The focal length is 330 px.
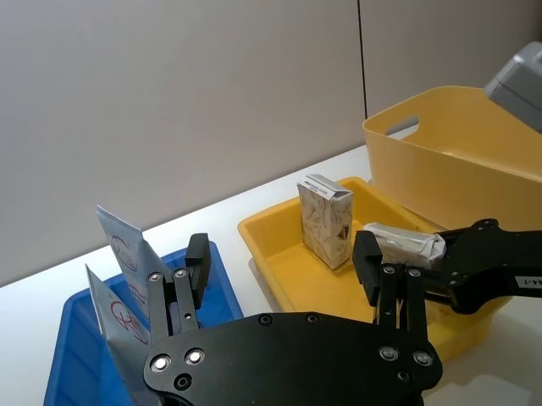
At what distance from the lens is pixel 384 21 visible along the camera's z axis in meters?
0.578

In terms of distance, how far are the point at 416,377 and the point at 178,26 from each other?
19.30 inches

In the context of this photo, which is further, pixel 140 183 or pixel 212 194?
pixel 212 194

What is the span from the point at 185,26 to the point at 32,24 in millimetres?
179

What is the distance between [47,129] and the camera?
1.441ft

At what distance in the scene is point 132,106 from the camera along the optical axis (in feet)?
1.555

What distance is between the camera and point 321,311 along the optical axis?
1.207 ft

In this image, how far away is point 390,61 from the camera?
0.625m

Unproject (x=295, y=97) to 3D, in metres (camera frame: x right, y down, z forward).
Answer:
(0.044, -0.187, 0.584)

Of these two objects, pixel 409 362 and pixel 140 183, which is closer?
pixel 409 362

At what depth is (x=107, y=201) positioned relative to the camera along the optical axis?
51.9 cm

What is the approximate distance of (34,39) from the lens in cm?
39.1

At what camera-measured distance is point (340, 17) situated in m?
0.543

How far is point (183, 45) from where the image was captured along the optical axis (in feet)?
1.529

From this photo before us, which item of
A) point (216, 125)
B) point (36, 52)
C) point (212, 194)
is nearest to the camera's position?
point (36, 52)

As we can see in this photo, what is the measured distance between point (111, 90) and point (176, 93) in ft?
0.291

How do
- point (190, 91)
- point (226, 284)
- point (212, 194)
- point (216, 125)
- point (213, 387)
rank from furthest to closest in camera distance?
point (212, 194), point (216, 125), point (190, 91), point (226, 284), point (213, 387)

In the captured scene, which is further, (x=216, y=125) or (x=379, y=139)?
(x=216, y=125)

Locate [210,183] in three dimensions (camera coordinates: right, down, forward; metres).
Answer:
(-0.106, -0.037, 0.590)

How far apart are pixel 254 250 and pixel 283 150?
296 millimetres

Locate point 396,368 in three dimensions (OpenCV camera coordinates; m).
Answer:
(0.040, 0.052, 0.104)

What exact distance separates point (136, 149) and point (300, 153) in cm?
29.8

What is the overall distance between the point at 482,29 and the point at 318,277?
633mm
